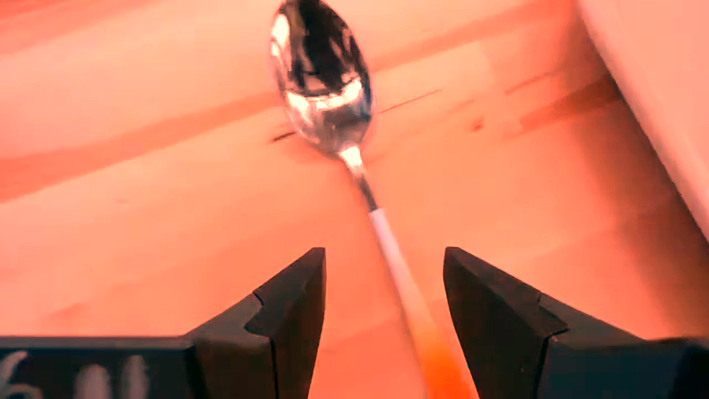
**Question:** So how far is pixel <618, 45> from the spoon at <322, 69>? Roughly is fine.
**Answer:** 0.10 meters.

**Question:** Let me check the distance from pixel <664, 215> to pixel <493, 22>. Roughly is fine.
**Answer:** 0.09 meters.

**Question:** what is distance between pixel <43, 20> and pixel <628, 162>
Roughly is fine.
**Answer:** 0.22 meters.

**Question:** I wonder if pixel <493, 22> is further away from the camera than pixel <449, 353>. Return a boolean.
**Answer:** True

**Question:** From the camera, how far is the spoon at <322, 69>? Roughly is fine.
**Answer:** 0.12 meters.

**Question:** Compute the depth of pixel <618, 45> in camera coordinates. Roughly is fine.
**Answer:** 0.12 meters.

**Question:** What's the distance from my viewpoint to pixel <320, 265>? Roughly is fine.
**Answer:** 0.09 meters.

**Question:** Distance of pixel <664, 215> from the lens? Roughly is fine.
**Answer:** 0.13 meters.

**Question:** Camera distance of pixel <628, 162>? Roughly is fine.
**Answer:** 0.13 meters.

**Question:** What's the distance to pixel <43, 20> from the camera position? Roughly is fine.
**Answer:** 0.13 meters.

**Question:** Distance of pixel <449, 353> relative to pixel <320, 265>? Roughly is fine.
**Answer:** 0.06 meters.

